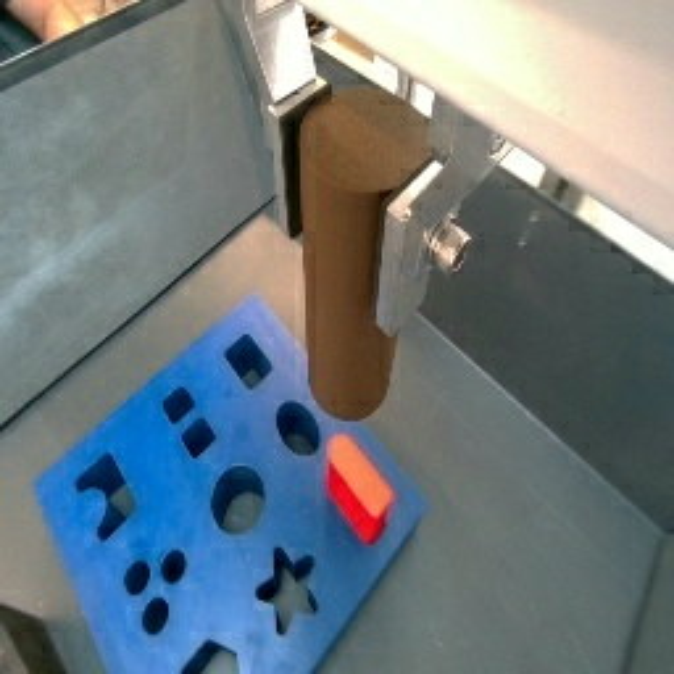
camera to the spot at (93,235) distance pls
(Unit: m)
0.442 m.
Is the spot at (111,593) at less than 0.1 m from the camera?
no
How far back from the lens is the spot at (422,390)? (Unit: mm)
Depth: 435 mm.
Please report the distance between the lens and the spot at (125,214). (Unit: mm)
The depth is 458 mm.
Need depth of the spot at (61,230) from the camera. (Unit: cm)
About 42.7 cm.
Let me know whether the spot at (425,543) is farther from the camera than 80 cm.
no
